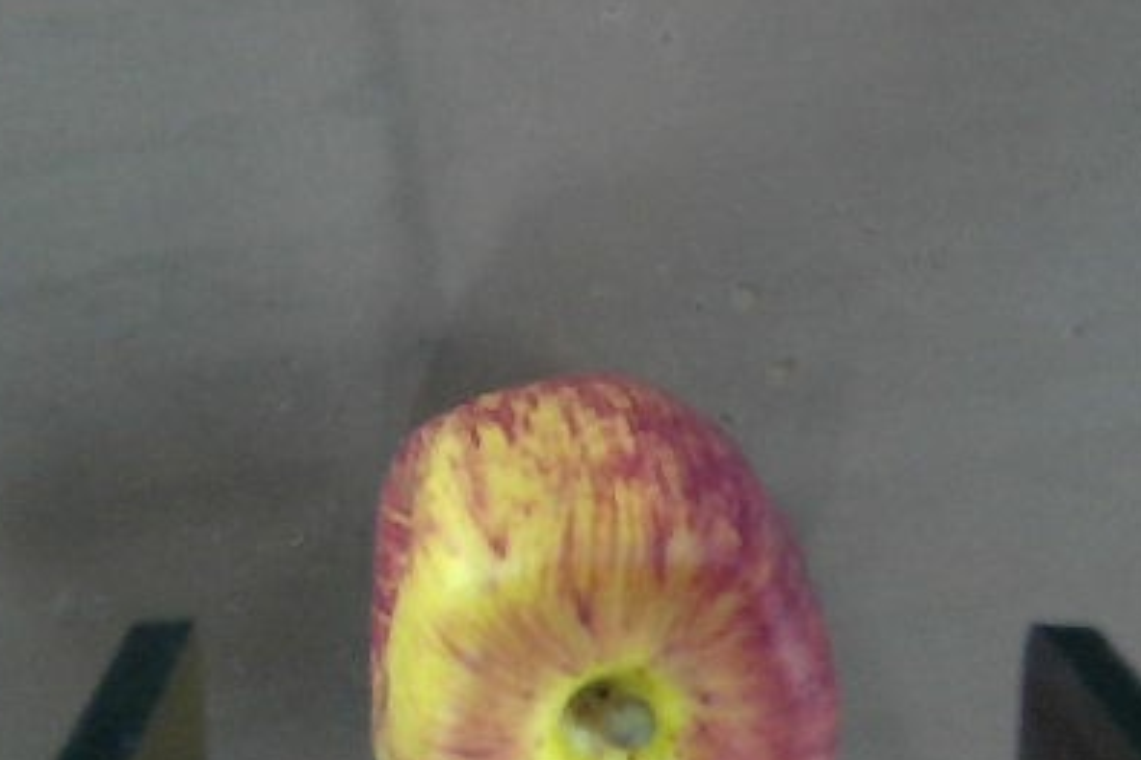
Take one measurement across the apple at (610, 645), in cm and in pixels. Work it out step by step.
Physical span ~ 5.6 cm
Edges: (374, 645), (827, 645)
Span in pixels = 827 - 374 = 453 px
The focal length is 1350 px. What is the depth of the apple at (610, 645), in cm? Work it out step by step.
Distance = focal length * physical span / span in pixels = 1350 * 5.6 / 453 = 16.7 cm
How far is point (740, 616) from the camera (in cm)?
15.8
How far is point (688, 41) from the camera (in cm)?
20.9
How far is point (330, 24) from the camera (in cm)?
20.7
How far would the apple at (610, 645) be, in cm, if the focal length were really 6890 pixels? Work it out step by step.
Distance = focal length * physical span / span in pixels = 6890 * 5.6 / 453 = 85.2 cm
